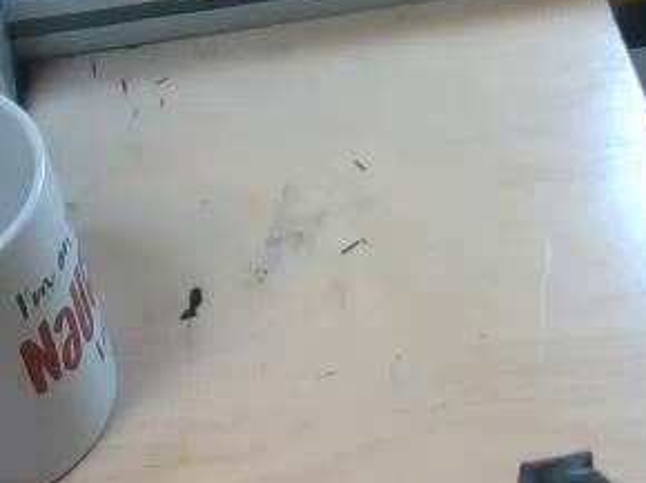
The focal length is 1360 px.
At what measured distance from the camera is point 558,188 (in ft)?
1.490

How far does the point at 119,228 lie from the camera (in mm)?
459

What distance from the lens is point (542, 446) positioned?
38.7 centimetres

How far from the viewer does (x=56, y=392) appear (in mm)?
371

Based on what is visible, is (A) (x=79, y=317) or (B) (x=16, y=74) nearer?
(A) (x=79, y=317)

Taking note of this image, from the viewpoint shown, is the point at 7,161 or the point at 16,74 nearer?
the point at 7,161

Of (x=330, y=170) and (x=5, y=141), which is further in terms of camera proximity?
(x=330, y=170)

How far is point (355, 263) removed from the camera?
0.439m

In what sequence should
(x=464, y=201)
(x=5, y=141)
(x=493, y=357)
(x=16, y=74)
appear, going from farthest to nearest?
(x=16, y=74), (x=464, y=201), (x=493, y=357), (x=5, y=141)

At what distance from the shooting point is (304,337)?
1.379ft

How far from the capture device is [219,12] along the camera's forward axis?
514 millimetres

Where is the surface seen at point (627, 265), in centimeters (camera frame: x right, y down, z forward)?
(9.5, 0.8, 43.0)

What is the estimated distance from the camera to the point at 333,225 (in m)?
0.451

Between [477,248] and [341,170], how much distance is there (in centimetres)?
5.8

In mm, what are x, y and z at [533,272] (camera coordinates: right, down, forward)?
(66, 10, 431)

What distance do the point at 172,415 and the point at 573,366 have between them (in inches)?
4.72

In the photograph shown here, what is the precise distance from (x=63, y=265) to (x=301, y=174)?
0.424ft

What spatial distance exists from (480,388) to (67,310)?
0.124 metres

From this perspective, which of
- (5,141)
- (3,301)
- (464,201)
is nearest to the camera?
(3,301)

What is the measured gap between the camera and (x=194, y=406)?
0.407m

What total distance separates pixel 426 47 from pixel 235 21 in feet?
0.241

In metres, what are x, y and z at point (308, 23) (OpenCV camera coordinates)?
(-0.006, -0.083, 0.522)

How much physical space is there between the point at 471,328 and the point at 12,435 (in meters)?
0.142
